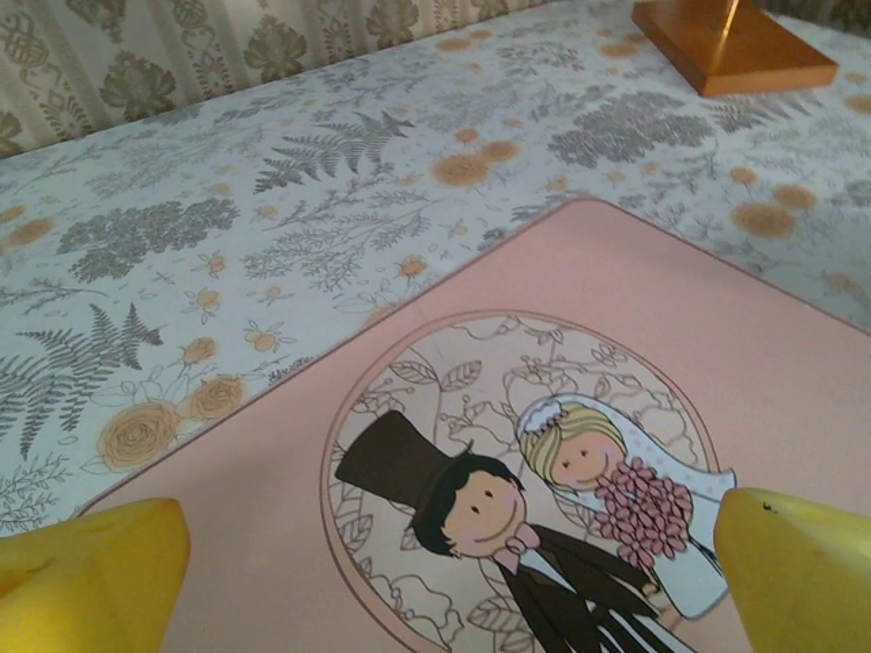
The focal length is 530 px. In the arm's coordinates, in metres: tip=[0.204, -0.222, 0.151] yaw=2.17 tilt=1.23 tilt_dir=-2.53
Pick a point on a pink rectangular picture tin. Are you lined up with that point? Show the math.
Pink rectangular picture tin: pixel (497, 475)
Going straight down, the gripper lands at: (458, 613)
Error right in the image ≈ 0.012 m
Error up in the image ≈ 0.037 m
Image right, in the arm's axes = (cos(yaw), sin(yaw)) = (cos(2.17), sin(2.17)) = (-0.564, 0.826)
Image up, in the arm's axes = (-sin(yaw), cos(yaw)) = (-0.826, -0.564)
Move = error right × image right + error up × image up = 0.012 × (-0.564, 0.826) + 0.037 × (-0.826, -0.564) = (-0.037, -0.011) m
Target = tip + move = (0.204, -0.222) + (-0.037, -0.011) = (0.167, -0.233) m
Distance to move = √((-0.037)² + (-0.011)²) = 0.039 m
Lined up (within 0.02 m)? 0.039 ≥ 0.02, so no
